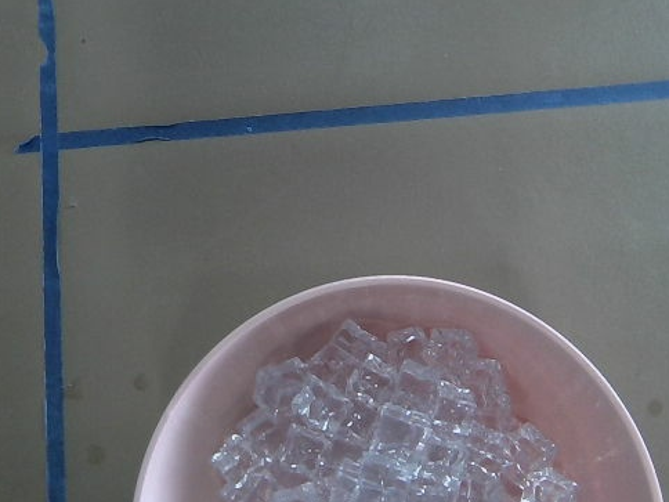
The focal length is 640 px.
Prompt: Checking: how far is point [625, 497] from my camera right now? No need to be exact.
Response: About 10 inches

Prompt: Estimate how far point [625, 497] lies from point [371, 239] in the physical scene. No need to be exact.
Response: About 7 inches

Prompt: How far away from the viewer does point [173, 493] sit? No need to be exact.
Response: About 11 inches

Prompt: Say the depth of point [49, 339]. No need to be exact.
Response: About 14 inches

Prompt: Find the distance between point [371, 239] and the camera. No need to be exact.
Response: About 14 inches

